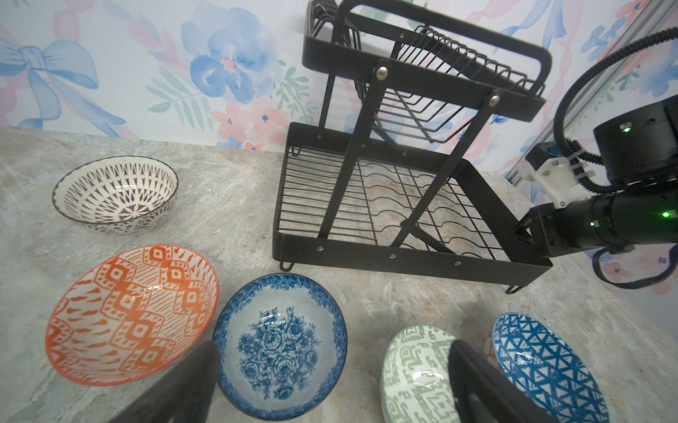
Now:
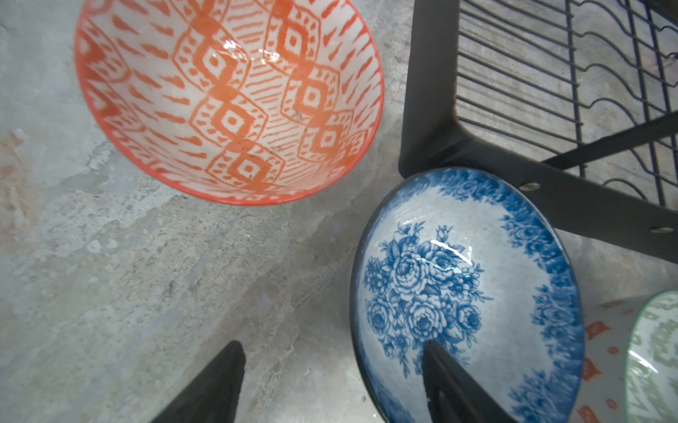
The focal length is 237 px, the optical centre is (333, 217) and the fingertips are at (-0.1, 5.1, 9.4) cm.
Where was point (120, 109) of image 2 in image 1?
[66, 355]
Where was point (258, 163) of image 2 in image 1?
[157, 350]
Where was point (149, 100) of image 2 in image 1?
[83, 341]
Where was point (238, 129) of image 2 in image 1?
[143, 334]
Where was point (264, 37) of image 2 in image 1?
[159, 277]
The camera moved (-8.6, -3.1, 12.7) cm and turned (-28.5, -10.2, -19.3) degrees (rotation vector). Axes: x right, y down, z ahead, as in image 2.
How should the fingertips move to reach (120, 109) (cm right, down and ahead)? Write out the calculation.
Match in image 1: (66, 355)
Lens distortion: small, but non-square pixels can throw off triangulation
Depth: about 8.9 cm
Right of the camera: about -8.0 cm
Down from the camera: about -3.8 cm
Offset = (right, down, depth) - fingertips = (-8.0, -3.8, 8.9) - (-0.1, 5.1, 9.4) = (-7.9, -8.9, -0.5) cm
Between the fingers? no
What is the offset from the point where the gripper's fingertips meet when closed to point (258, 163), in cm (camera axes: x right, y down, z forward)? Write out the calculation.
Match in image 1: (157, 350)
Lens distortion: small
Corrected for the turn = (157, 350) rotated by (28.5, 10.2, 19.3) degrees = (216, 170)
Disparity in x = 216 - 258 = -42 px
Pixels from centre = 216 - 333 = -117 px
Depth = (focal length * move right - pixels from centre * move ahead) / disparity = (237 * (-8.6) - (-117) * 12.7) / (-42) = (-2038.2 - (-1485.9)) / (-42) = -552.3 / (-42) = 13.1 cm
Right of the camera: about -4.2 cm
Down from the camera: about -2.8 cm
Offset = (right, down, depth) - fingertips = (-4.2, -2.8, 13.1) - (-0.1, 5.1, 9.4) = (-4.1, -7.9, 3.7) cm
Between the fingers? no
